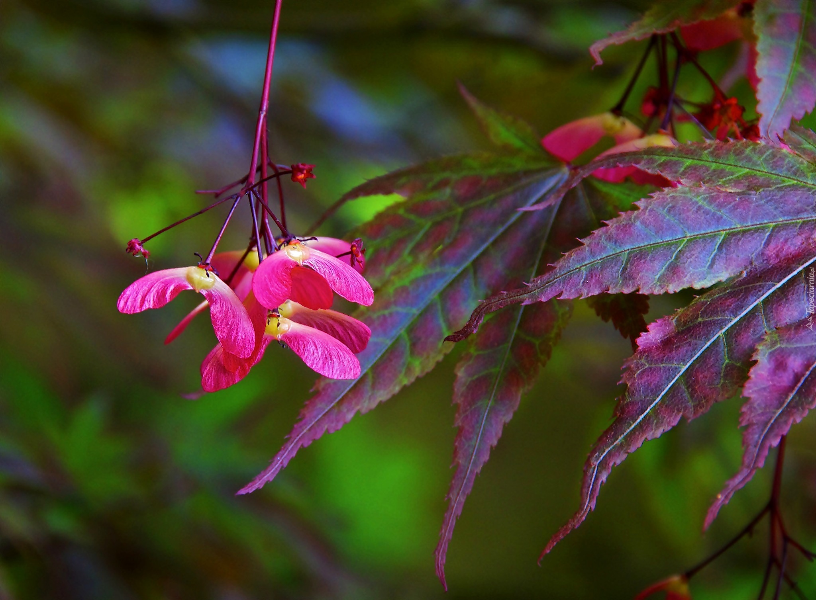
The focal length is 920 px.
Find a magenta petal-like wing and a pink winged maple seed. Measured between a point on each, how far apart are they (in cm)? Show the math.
Magenta petal-like wing: pixel (334, 326), depth ~ 16.8 cm
Pink winged maple seed: pixel (208, 288), depth ~ 15.7 cm
Gap in the image plane ~ 2.2 cm
Depth gap = 16.8 - 15.7 = 1.1 cm
Total distance = sqrt(gap in the image plane**2 + depth gap**2) = sqrt(2.2**2 + 1.1**2) = 2.5 cm
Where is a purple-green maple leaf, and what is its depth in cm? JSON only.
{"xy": [516, 346], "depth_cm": 17.5}
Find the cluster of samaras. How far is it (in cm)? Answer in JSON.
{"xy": [268, 305], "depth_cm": 15.2}
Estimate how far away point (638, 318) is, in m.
0.172
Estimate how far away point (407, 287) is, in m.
0.185
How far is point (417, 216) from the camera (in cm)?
19.3
